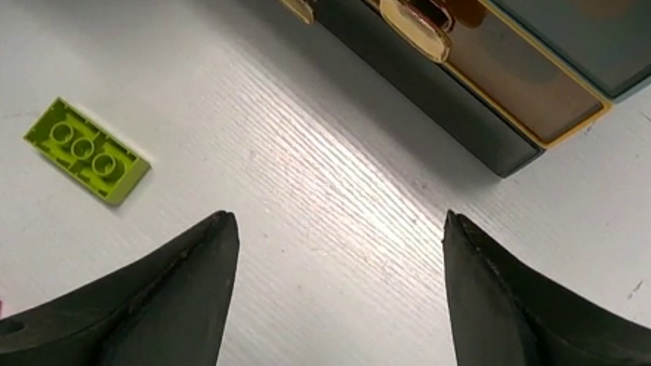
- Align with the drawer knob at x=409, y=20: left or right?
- Right.
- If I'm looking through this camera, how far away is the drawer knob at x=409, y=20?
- 24 centimeters from the camera.
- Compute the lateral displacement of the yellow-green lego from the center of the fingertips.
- Probably 16 centimeters left.
